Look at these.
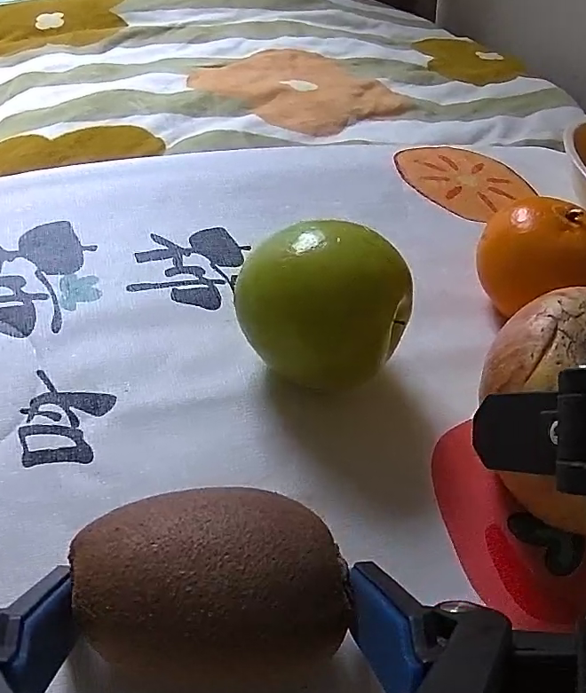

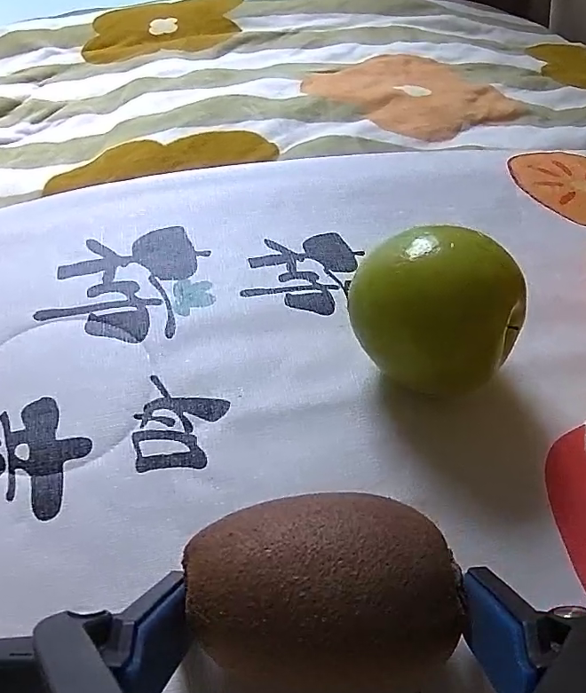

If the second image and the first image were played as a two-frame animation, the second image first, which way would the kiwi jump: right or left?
left
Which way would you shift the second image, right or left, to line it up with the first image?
left
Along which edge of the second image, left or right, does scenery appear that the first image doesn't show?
left
